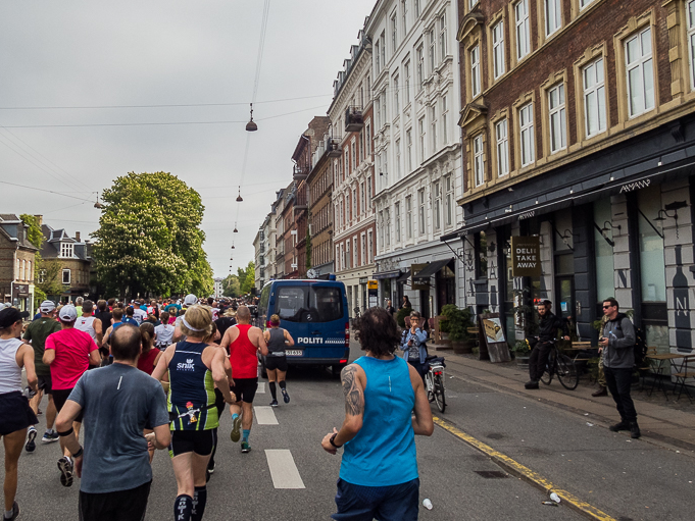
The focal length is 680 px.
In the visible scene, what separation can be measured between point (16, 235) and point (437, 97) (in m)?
52.9

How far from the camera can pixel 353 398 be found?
357cm

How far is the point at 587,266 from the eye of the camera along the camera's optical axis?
17.1 meters

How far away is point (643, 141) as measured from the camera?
1455cm

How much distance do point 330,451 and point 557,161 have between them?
52.4 feet

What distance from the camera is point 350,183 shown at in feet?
159

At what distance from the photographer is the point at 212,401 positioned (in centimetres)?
540

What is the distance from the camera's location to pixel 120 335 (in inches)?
156

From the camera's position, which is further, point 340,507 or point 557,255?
point 557,255

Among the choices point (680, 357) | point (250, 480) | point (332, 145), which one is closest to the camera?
point (250, 480)

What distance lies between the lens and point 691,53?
13278 millimetres

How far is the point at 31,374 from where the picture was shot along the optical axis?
546cm

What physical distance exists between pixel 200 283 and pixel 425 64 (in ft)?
140

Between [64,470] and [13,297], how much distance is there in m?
56.8

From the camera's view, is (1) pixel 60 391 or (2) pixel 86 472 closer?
(2) pixel 86 472

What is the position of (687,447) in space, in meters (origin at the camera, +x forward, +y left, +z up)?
(9.02, -4.30, -2.36)

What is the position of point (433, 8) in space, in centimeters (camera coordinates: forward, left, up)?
(2908, -368, 1084)

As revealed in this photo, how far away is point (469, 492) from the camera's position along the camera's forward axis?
6.79 meters

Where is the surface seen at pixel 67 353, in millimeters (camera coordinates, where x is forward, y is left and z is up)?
(7131, 2945, -975)

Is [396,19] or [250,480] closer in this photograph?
[250,480]

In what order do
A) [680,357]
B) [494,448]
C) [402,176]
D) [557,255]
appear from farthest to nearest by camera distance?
[402,176] > [557,255] > [680,357] > [494,448]

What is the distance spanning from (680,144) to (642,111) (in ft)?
6.34

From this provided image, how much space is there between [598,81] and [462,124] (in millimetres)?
8719
